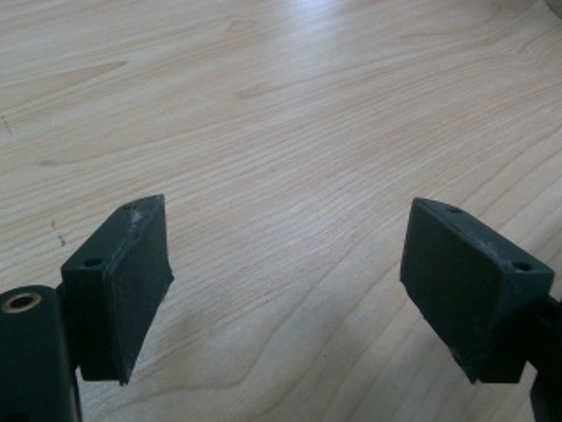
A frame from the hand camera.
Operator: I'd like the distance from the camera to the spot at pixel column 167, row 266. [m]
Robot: It's roughly 0.113 m from the lens.
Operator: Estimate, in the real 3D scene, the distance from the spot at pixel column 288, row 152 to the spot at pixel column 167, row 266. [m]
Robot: I'd say 0.077 m.
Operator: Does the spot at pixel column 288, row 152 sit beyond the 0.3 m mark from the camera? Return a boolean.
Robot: False
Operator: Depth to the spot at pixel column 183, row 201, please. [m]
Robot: Approximately 0.143 m.
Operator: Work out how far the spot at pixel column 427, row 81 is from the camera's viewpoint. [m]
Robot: It's roughly 0.209 m from the lens.
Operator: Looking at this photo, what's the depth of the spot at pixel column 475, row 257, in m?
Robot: The spot at pixel column 475, row 257 sits about 0.077 m away.
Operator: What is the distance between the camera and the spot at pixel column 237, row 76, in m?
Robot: Depth: 0.194 m.
